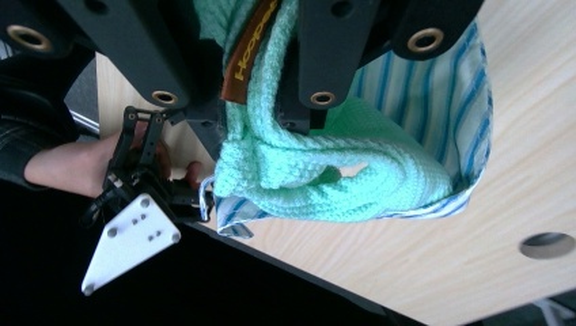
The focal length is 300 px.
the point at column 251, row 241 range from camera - 45 centimeters
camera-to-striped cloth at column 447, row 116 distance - 13 centimeters
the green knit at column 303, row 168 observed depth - 9 centimeters
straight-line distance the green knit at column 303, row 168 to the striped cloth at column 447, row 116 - 8 centimeters
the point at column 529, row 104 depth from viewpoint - 23 centimeters
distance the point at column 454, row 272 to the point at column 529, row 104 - 25 centimeters
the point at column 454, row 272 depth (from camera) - 39 centimeters
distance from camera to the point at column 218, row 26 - 8 centimeters
